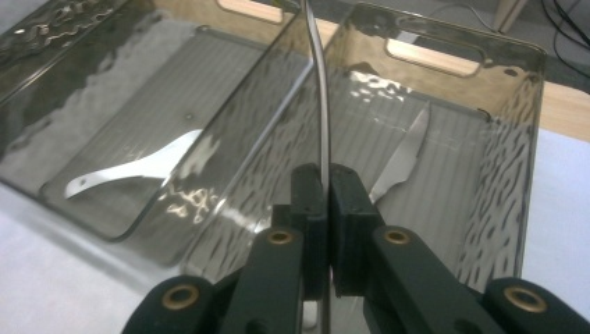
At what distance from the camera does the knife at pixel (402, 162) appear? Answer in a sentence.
It's roughly 0.266 metres from the lens.
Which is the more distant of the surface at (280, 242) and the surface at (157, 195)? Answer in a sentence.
I think the surface at (157, 195).
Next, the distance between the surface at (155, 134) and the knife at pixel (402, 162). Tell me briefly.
About 0.233 metres apart.
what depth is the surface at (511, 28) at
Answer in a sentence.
Its depth is about 1.281 metres.
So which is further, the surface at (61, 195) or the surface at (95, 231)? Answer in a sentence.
The farther one is the surface at (61, 195).
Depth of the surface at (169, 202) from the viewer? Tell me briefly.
0.189 metres or so.
